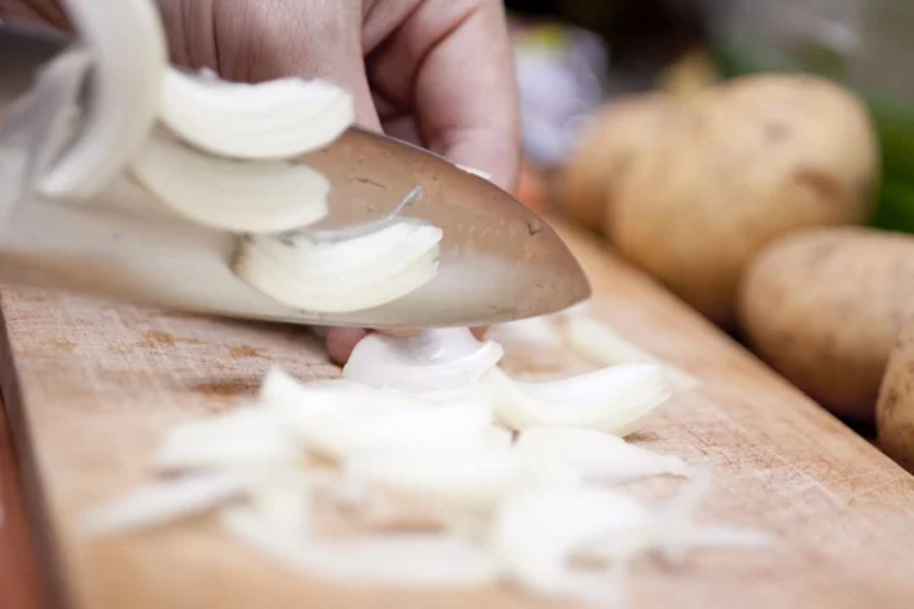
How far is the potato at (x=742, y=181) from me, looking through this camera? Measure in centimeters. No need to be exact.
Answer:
45
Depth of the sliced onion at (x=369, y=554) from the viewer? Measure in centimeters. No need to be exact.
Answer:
27
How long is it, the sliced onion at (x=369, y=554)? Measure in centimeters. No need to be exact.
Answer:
5
